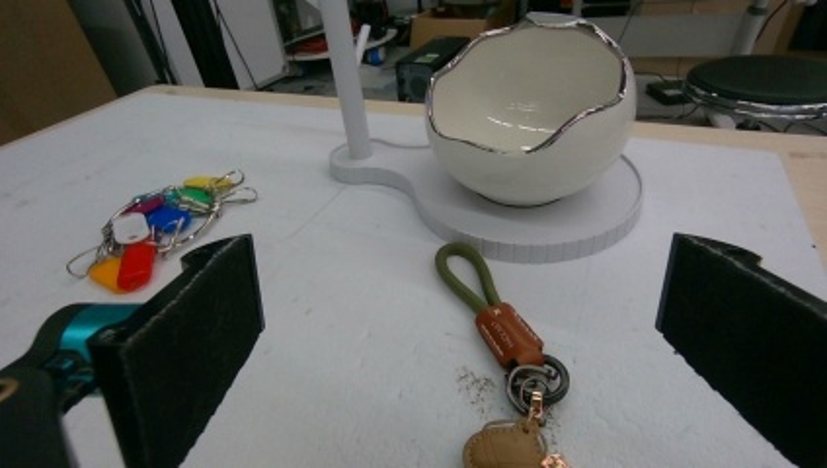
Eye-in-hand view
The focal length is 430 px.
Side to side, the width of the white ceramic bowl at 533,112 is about 123 mm.
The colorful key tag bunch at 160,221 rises 18 mm from the work surface.
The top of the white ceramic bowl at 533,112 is 115 mm above the work surface.
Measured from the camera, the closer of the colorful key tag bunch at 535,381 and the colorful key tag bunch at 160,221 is the colorful key tag bunch at 535,381.
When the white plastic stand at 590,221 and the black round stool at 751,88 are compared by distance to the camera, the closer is the white plastic stand.
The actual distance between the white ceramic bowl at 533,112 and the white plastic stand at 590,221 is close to 99 mm.
